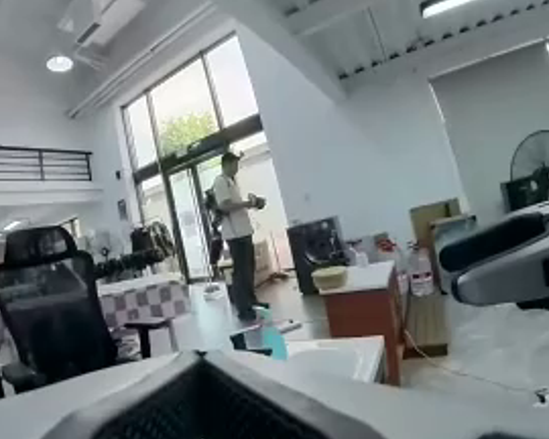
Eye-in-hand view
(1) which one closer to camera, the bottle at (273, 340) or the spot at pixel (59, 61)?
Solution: bottle at (273, 340)
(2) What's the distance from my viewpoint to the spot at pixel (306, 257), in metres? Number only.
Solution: 4.04
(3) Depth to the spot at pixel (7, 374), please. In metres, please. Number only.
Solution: 0.68
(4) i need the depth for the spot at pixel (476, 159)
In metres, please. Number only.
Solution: 3.85
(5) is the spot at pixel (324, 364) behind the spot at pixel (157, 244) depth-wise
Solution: No
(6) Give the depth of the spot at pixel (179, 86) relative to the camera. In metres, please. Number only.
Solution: 5.71
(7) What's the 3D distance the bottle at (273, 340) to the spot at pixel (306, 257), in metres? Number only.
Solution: 3.01
